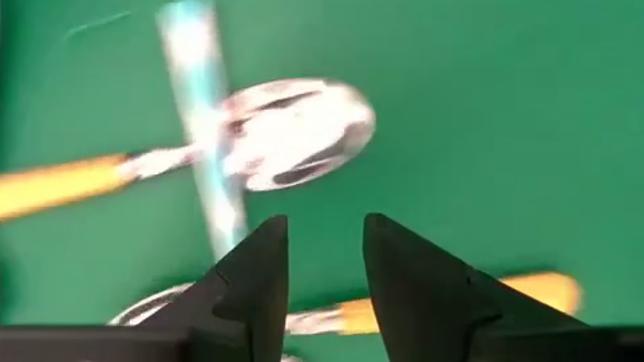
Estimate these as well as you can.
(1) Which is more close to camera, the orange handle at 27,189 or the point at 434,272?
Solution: point at 434,272
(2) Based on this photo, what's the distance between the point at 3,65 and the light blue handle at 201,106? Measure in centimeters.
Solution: 8.6
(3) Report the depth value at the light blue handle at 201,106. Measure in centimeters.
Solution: 16.5
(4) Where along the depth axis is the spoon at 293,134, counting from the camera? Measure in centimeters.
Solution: 16.2
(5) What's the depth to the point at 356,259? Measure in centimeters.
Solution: 18.5
